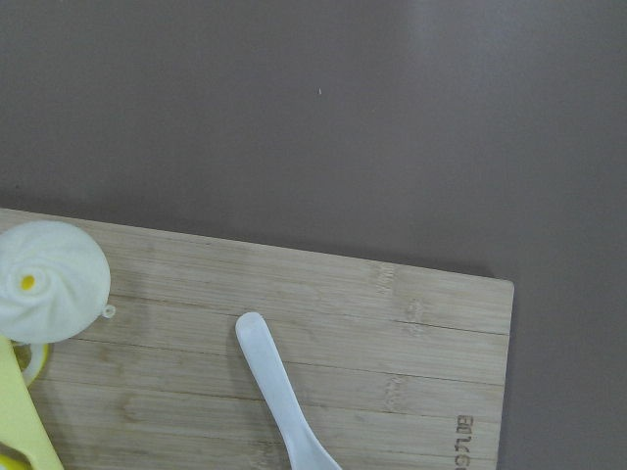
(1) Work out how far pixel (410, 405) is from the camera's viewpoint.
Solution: 27.0cm.
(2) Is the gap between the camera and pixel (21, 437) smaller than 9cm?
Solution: Nope.
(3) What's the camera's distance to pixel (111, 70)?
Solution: 26.8cm.
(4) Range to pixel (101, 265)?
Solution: 22.7cm.
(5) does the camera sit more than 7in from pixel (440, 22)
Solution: Yep.
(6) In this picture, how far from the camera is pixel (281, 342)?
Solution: 26.0cm.
